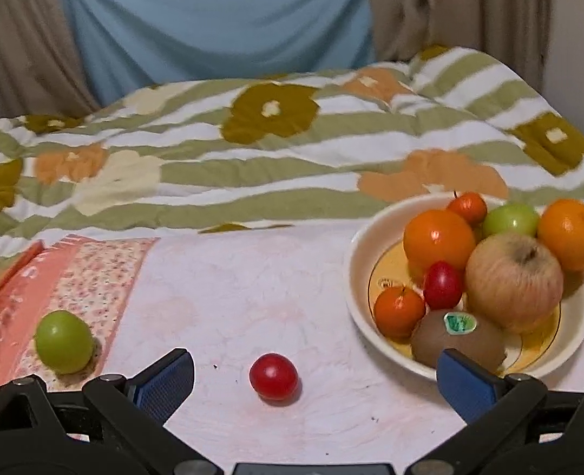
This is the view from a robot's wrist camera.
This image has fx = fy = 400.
Could you estimate how far the spot at (530, 61) is from the camera?
117.0 cm

Which object, the spot at (7, 56) or the spot at (293, 149), has more distance to the camera?
The spot at (7, 56)

Roughly how much farther back than the spot at (358, 366) is the spot at (205, 12)?
104.3 cm

At what distance from the camera does the spot at (362, 46) appear?
140.8 cm

Depth of the spot at (562, 312) from the viewer?
26.4 cm

